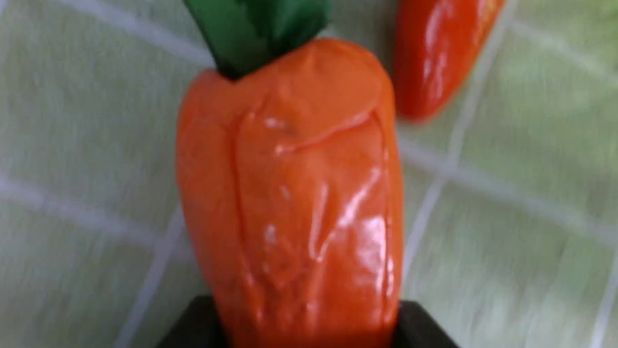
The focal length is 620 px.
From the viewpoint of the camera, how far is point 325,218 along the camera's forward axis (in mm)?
92

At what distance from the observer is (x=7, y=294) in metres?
0.114

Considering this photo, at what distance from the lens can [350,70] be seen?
9.5 centimetres

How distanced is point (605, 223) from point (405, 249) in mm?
49

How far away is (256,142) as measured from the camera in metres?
0.091

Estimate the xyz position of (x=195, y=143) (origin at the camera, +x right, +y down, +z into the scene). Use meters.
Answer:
(-0.017, -0.005, 0.096)

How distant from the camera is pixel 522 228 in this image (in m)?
0.140

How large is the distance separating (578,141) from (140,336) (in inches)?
4.11

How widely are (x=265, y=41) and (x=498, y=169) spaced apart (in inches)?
2.60

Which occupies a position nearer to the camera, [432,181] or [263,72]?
[263,72]

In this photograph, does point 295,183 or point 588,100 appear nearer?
point 295,183

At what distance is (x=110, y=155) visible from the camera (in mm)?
120

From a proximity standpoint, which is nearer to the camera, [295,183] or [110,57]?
[295,183]

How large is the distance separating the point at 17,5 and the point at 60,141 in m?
0.026

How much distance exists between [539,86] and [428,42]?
0.034 metres

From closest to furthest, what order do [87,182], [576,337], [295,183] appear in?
[295,183] → [87,182] → [576,337]

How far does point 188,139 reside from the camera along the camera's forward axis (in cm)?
9.7

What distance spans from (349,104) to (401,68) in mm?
39

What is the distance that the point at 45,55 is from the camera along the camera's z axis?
118 mm

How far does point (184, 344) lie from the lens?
0.313 ft

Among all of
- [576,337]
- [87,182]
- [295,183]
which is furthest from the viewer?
[576,337]

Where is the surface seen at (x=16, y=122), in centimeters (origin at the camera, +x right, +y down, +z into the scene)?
(-5.4, -1.0, 11.6)

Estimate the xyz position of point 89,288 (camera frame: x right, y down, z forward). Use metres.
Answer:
(-0.042, 0.022, 0.117)
